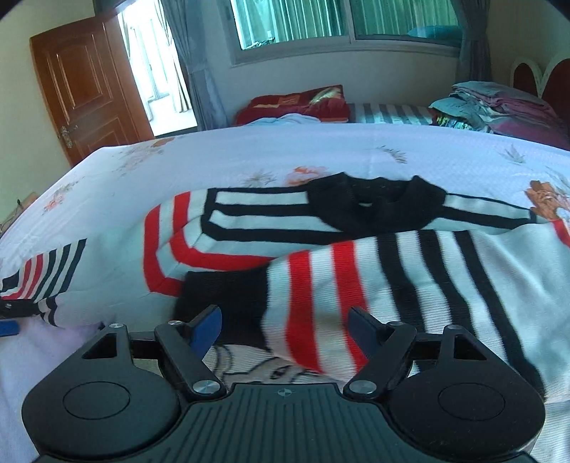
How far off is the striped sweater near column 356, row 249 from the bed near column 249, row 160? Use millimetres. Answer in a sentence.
As the crow flies, the bed near column 249, row 160 to the striped sweater near column 356, row 249 is 258 mm.

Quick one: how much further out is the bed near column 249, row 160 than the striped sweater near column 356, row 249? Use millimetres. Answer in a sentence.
The depth of the bed near column 249, row 160 minus the depth of the striped sweater near column 356, row 249 comes out to 190 mm.

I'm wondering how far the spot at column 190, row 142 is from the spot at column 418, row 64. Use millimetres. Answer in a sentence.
The spot at column 190, row 142 lies at a distance from the spot at column 418, row 64 of about 1607 mm.

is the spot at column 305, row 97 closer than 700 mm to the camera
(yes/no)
no

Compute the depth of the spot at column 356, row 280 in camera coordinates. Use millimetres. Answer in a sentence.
The camera is separated from the spot at column 356, row 280 by 190 mm.

